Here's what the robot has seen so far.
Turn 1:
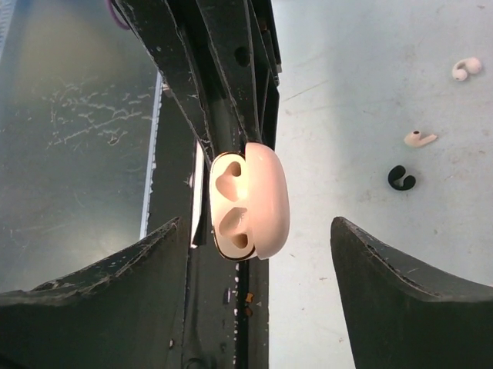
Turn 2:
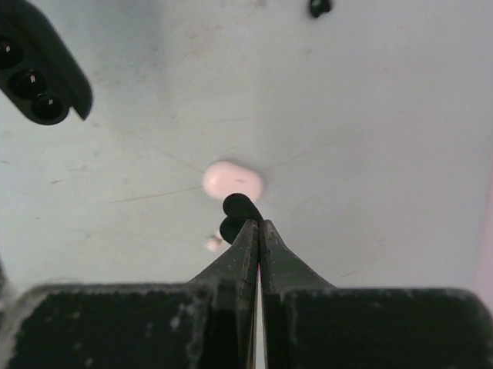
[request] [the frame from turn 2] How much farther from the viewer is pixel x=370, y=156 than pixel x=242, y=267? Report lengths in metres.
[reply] 0.347
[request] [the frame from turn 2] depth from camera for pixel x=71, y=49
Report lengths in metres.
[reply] 0.272
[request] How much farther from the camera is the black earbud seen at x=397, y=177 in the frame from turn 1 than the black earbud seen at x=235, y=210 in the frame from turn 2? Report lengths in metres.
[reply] 0.179
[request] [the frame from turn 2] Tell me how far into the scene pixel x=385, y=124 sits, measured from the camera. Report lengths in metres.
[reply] 0.432
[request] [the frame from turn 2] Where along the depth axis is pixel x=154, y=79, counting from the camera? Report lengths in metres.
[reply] 0.303
